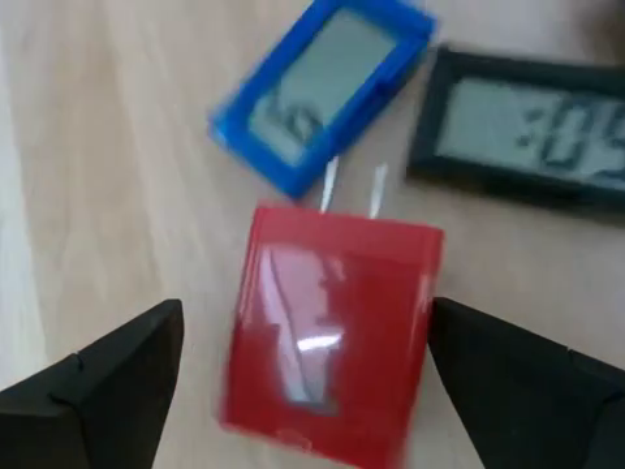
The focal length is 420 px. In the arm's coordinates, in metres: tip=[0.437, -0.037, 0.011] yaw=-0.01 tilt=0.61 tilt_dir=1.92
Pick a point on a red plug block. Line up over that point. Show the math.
Red plug block: at (340, 271)
Going straight down, the gripper lands at: (302, 312)
Error right in the picture: about 0.011 m
Error up in the picture: about 0.008 m
Picture right, in the arm's axes = (cos(yaw), sin(yaw)) = (cos(-0.01), sin(-0.01)) = (1.000, -0.010)
Picture up, in the arm's axes = (-sin(yaw), cos(yaw)) = (0.010, 1.000)
Move = error right * picture right + error up * picture up = 0.011 * (1.000, -0.010) + 0.008 * (0.010, 1.000) = (0.011, 0.008) m
Target = tip + move = (0.437, -0.037) + (0.011, 0.008) = (0.448, -0.029) m
Distance to move = sqrt(0.011^2 + 0.008^2) = 0.014 m
Already lined up (within 0.02 m)? 0.014 < 0.02, so yes
